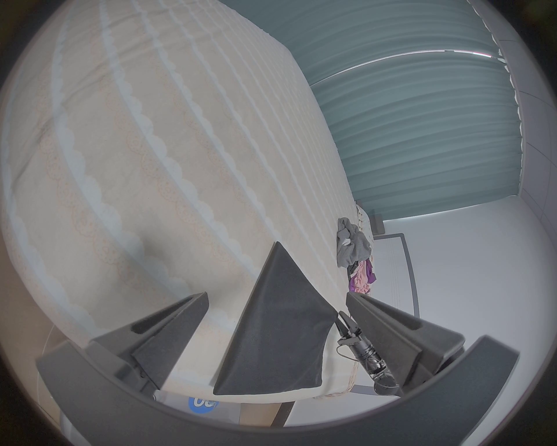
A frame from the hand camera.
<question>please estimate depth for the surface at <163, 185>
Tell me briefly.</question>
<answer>12 cm, roughly.</answer>
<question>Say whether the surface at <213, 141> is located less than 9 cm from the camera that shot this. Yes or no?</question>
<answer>no</answer>
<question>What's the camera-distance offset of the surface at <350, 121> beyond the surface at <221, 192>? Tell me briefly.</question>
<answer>by 97 cm</answer>
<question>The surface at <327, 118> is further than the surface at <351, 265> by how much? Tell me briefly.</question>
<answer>Something like 53 cm.</answer>
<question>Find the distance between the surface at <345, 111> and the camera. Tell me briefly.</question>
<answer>110 cm.</answer>
